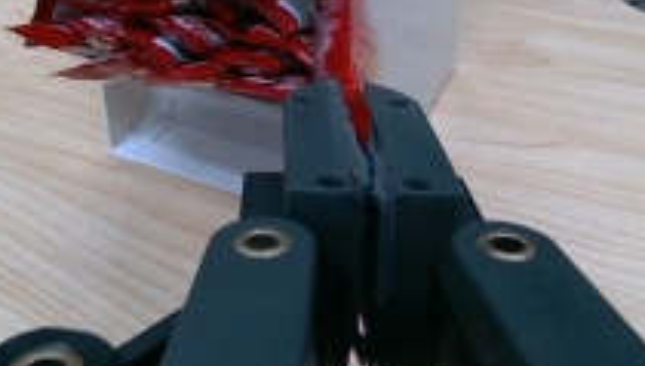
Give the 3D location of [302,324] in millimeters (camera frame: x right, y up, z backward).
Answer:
(-2, -13, -63)

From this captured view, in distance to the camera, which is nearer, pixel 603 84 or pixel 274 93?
pixel 274 93

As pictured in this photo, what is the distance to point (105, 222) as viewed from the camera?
0.30 metres

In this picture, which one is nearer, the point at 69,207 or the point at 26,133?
the point at 69,207

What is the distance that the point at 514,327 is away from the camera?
6.3 cm

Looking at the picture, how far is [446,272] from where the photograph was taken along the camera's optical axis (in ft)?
0.25

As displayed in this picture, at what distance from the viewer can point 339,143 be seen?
0.09 metres

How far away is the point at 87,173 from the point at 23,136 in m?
0.06

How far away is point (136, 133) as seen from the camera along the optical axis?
34.1cm

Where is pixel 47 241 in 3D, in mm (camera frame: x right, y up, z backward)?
(-124, -26, -298)

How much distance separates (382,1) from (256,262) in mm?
186

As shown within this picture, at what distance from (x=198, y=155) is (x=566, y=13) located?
227 mm

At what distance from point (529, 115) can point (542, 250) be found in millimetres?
267

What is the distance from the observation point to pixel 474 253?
7.3cm

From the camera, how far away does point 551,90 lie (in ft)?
1.11

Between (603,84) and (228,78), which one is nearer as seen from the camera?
(228,78)

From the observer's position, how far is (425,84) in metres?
0.32

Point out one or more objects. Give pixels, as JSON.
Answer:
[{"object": "thin red sachet", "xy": [345, 50]}]
